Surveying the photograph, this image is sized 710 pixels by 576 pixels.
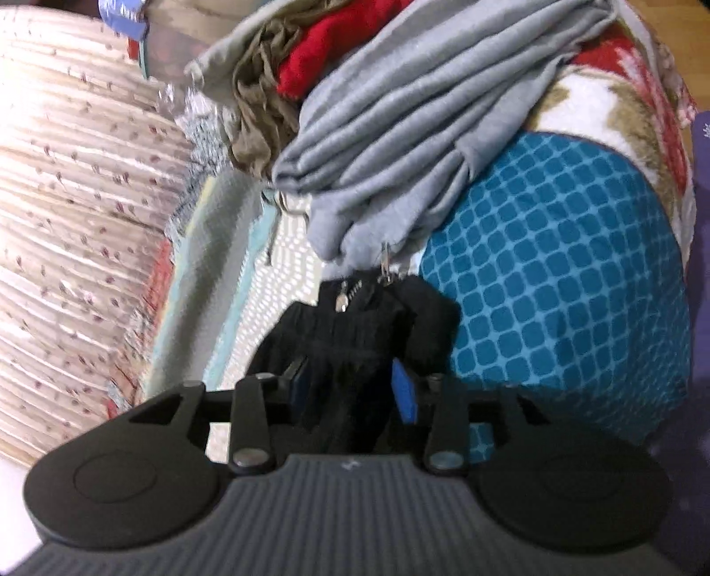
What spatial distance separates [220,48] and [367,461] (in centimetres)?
32.2

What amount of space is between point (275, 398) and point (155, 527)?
0.055 metres

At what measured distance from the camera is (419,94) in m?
0.166

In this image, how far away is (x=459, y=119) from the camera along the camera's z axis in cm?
16.4

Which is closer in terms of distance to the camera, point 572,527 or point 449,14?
point 572,527

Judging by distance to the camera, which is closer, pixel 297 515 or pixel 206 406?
pixel 297 515

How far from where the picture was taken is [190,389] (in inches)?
3.20

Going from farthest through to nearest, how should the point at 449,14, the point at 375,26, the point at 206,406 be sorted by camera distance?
1. the point at 375,26
2. the point at 449,14
3. the point at 206,406

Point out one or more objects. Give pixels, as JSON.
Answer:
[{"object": "blue checked sheet", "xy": [555, 266]}]

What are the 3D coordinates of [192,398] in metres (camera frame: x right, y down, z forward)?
(-0.042, 0.030, 0.076)

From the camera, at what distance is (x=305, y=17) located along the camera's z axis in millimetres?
213

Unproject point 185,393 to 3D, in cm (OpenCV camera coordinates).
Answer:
(-4.6, 3.0, 7.8)

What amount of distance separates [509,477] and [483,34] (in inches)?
8.40

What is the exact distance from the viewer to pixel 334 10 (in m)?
0.211

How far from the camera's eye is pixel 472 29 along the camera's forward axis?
14.4 centimetres

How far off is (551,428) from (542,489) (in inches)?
0.83

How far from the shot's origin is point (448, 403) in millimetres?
79

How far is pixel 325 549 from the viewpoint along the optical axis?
35mm
